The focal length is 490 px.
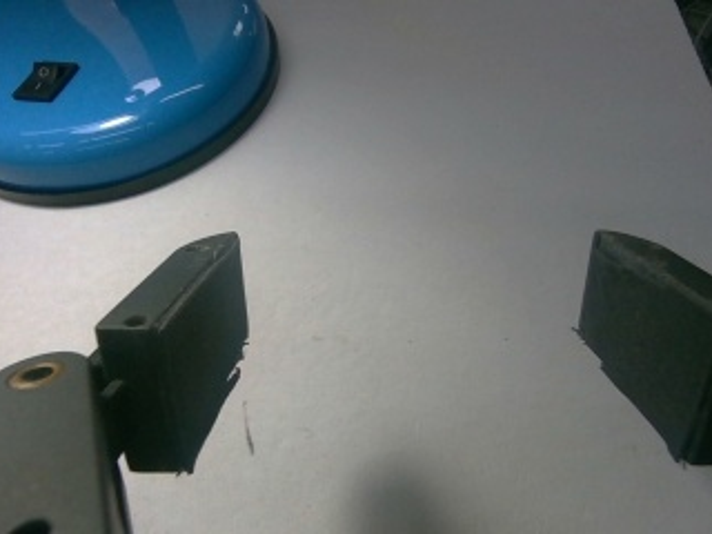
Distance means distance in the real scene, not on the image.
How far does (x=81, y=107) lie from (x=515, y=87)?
16.7 centimetres

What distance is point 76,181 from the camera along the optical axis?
17.6 centimetres

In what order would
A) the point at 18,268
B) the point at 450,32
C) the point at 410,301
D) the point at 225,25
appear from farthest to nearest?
the point at 450,32
the point at 225,25
the point at 18,268
the point at 410,301

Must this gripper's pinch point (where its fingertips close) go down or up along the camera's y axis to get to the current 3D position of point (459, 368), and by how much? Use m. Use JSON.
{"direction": "down", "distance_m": 0.022}

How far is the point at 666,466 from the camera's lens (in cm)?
11.7

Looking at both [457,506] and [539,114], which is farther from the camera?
[539,114]

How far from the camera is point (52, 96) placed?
0.179m

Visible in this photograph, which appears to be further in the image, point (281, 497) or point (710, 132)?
point (710, 132)

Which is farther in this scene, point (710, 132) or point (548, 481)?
point (710, 132)

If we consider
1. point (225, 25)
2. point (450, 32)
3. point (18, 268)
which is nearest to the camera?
point (18, 268)

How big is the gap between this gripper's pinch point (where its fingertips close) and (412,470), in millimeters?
47

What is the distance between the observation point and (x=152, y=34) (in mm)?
197

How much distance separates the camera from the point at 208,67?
185 millimetres

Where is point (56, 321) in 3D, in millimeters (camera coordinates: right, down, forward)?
(-94, 17, 156)

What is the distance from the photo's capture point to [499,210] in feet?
0.541

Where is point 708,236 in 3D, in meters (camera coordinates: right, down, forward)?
(0.116, -0.010, 0.152)

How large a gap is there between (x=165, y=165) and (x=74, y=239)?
0.041m

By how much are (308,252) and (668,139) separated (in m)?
0.142

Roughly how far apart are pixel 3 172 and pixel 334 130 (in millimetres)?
120

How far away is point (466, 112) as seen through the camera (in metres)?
0.193

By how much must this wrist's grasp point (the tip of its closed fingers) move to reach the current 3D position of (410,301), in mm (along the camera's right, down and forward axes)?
(3, 4, 37)

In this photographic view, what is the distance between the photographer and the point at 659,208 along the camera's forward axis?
160 millimetres

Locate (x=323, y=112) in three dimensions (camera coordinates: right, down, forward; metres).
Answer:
(-0.013, -0.064, 0.199)

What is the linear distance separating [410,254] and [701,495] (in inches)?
3.93

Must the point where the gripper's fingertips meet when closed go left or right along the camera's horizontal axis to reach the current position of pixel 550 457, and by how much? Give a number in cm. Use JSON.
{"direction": "right", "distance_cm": 3.5}

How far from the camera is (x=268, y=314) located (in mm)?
151

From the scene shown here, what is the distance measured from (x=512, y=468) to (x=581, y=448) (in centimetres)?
1.9
